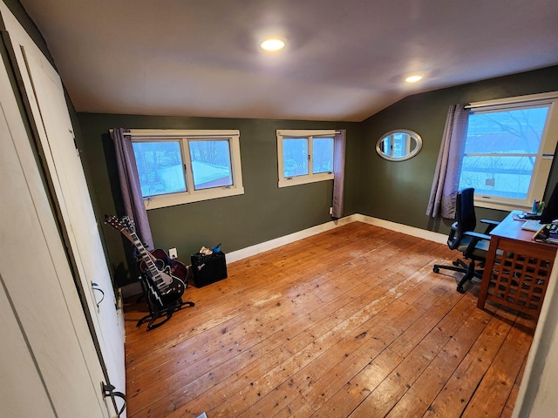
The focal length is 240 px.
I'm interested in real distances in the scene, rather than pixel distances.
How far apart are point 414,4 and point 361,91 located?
1695 mm

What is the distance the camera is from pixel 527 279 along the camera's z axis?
2107mm

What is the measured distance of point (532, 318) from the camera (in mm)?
2051

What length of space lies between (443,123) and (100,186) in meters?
4.27

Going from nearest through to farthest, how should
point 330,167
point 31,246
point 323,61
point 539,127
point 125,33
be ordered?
1. point 31,246
2. point 125,33
3. point 323,61
4. point 539,127
5. point 330,167

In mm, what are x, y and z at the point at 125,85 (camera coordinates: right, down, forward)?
(-1244, -997, 1906)

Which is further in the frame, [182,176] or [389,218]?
[389,218]

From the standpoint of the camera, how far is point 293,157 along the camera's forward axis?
3715mm

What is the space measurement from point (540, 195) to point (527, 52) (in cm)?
156

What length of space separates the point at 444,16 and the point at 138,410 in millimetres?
3064

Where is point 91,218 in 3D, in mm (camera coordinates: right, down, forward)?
(-1283, 63, 1618)

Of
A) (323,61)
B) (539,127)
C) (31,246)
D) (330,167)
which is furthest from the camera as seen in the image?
(330,167)

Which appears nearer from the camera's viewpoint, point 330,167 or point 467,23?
point 467,23

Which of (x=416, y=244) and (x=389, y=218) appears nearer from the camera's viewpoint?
(x=416, y=244)

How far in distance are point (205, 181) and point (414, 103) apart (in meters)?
3.25

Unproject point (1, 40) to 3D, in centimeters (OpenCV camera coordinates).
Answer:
(-81, -49, 69)

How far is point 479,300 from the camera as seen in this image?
222cm

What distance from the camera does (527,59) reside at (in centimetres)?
220

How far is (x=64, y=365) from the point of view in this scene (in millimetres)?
551

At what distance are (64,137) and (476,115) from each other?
4.12 metres

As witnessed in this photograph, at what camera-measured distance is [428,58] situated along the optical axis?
2053 mm

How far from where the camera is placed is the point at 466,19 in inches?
57.7

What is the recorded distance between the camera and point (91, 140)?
2.25 metres
